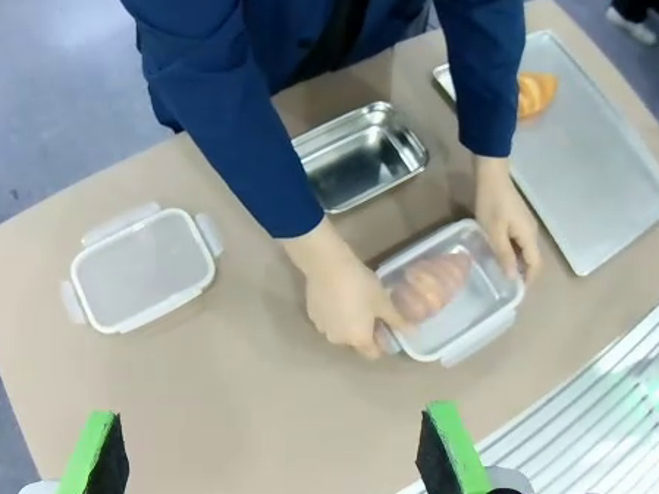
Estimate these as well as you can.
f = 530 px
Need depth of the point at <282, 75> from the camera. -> approx. 763 mm
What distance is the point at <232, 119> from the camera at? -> approx. 534 mm
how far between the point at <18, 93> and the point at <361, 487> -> approx. 1965 mm
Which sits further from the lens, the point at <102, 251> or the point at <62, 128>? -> the point at <62, 128>
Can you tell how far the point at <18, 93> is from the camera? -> approx. 1804 mm
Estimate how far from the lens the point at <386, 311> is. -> approx. 620 mm
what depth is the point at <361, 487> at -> approx. 624 mm
